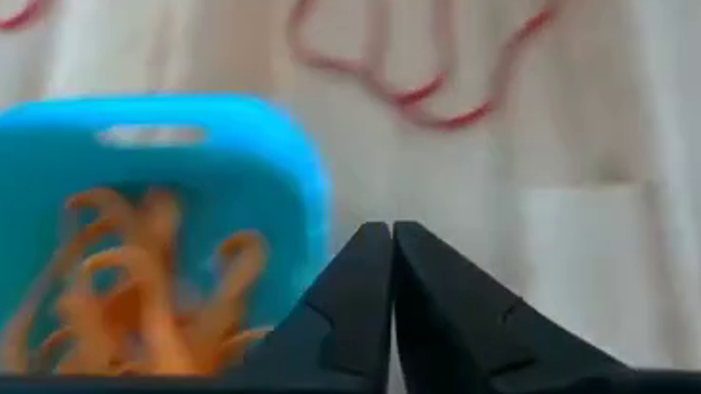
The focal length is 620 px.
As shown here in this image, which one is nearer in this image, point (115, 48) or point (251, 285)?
point (251, 285)

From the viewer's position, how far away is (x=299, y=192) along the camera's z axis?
0.186m

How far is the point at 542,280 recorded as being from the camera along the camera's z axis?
0.640 feet

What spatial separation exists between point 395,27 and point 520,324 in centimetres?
17.5

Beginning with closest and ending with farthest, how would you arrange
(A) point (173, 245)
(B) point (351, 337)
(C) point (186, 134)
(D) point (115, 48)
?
1. (B) point (351, 337)
2. (C) point (186, 134)
3. (A) point (173, 245)
4. (D) point (115, 48)

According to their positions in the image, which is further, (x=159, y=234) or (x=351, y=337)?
(x=159, y=234)

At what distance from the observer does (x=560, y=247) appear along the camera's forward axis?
19.7 centimetres

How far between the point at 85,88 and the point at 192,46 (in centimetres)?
4.5

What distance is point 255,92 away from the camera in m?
0.227

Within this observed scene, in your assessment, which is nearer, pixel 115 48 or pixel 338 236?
pixel 338 236

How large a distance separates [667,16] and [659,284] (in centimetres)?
9.5

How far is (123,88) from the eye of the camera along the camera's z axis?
234mm

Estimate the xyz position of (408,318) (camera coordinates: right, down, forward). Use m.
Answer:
(0.008, 0.017, 0.089)

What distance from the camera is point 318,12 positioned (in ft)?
0.766

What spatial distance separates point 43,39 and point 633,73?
0.226 metres

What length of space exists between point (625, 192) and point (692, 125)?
33 mm

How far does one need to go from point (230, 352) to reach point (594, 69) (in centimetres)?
15.2

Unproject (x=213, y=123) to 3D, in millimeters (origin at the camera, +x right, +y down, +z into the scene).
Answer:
(-37, -20, 168)

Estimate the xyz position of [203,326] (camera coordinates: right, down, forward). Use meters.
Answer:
(-0.042, 0.037, 0.180)

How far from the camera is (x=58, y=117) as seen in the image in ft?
0.550

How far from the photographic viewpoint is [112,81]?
0.236 metres

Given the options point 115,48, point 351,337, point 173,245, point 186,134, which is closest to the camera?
point 351,337

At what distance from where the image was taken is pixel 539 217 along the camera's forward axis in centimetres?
20.1
